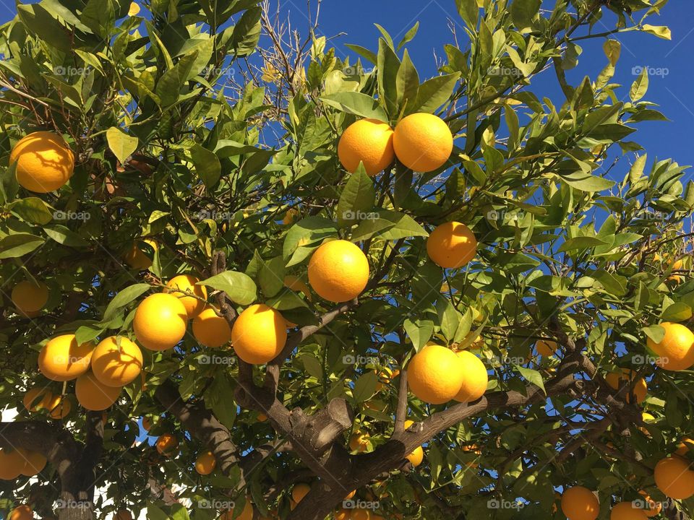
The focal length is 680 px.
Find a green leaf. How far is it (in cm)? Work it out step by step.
Pixel: (356, 105)
Edges: (322, 96), (387, 115)
Size in pixels = √((387 − 322)² + (115 − 96)²) = 68 px
Physical size ≈ 7.7 cm
Distance = focal length × physical size / size in pixels = 680 × 7.7 / 68 = 77.0 cm
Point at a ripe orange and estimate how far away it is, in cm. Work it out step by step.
Pixel: (43, 162)
Edges: (14, 146), (69, 177)
Size in pixels = √((69 − 14)² + (177 − 146)²) = 63 px
Physical size ≈ 7.8 cm
Distance = focal length × physical size / size in pixels = 680 × 7.8 / 63 = 84.2 cm
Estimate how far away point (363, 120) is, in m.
0.774
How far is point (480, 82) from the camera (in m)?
0.846
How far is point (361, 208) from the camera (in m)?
0.753
